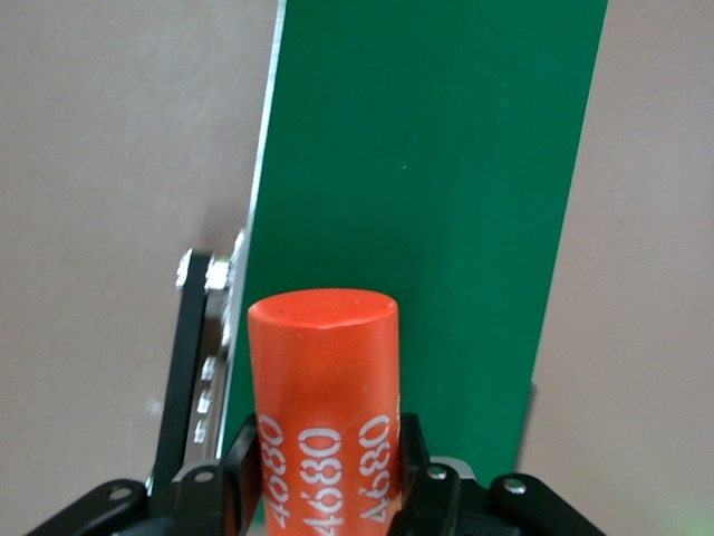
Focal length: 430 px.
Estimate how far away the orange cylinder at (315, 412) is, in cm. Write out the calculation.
Real size ≈ 4.2 cm
Endpoints: (256, 414), (398, 411)
Size in pixels = √((398 − 256)² + (414 − 411)²) = 142 px
Depth = focal length × real size / size in pixels = 430 × 4.2 / 142 = 12.7 cm
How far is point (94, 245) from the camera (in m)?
0.225
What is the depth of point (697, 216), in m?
0.329
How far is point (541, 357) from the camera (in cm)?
30.7
